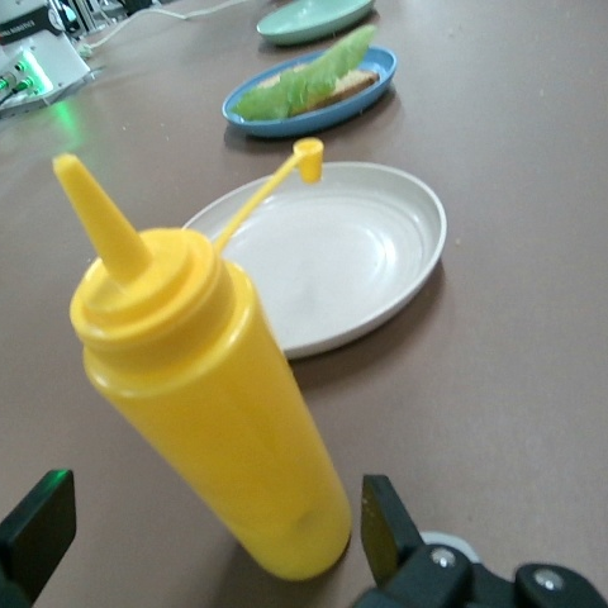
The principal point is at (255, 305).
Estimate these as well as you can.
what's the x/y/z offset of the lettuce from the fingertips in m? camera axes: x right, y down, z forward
(0.062, -0.280, 0.319)
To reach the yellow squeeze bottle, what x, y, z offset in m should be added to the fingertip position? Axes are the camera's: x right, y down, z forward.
(-0.005, -0.049, -0.058)
